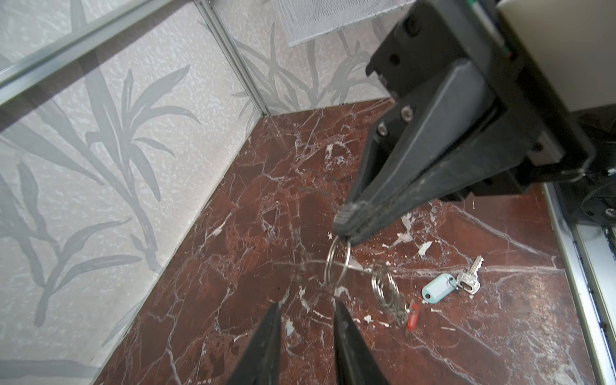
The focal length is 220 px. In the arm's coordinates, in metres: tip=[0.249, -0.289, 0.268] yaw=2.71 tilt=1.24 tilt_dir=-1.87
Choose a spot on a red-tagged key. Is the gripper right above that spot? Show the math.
Red-tagged key: at (414, 314)
Spot straight below the gripper: (381, 373)
Error right in the picture ≈ 0.058 m
Error up in the picture ≈ 0.056 m
Picture right, in the arm's axes = (cos(yaw), sin(yaw)) = (cos(2.71), sin(2.71)) = (-0.908, 0.418)
Picture up, in the arm's axes = (-sin(yaw), cos(yaw)) = (-0.418, -0.908)
Move = error right * picture right + error up * picture up = 0.058 * (-0.908, 0.418) + 0.056 * (-0.418, -0.908) = (-0.076, -0.027) m
Target = tip + move = (0.249, -0.289) + (-0.076, -0.027) = (0.173, -0.316) m
Distance to move = sqrt((-0.076)^2 + (-0.027)^2) = 0.081 m
Lined up (within 0.02 m)? 0.081 >= 0.02, so no
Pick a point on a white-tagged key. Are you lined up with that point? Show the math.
White-tagged key: at (467, 281)
Spot straight below the gripper: (381, 373)
Error right in the picture ≈ 0.135 m
Error up in the picture ≈ 0.085 m
Picture right, in the arm's axes = (cos(yaw), sin(yaw)) = (cos(2.71), sin(2.71)) = (-0.908, 0.418)
Picture up, in the arm's axes = (-sin(yaw), cos(yaw)) = (-0.418, -0.908)
Move = error right * picture right + error up * picture up = 0.135 * (-0.908, 0.418) + 0.085 * (-0.418, -0.908) = (-0.158, -0.021) m
Target = tip + move = (0.249, -0.289) + (-0.158, -0.021) = (0.091, -0.310) m
Distance to move = sqrt((-0.158)^2 + (-0.021)^2) = 0.159 m
Lined up (within 0.02 m)? 0.159 >= 0.02, so no
